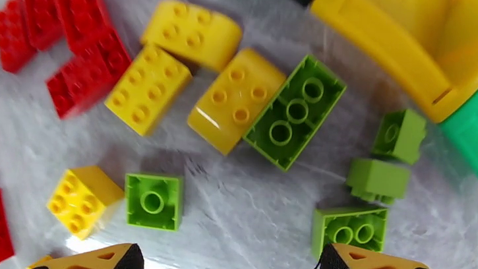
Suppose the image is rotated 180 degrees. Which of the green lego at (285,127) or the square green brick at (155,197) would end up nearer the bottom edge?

the green lego

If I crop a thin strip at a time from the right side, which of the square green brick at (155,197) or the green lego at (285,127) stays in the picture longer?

the square green brick

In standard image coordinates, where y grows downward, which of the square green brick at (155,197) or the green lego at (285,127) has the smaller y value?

the green lego

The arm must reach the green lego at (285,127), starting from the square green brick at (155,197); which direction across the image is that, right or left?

right

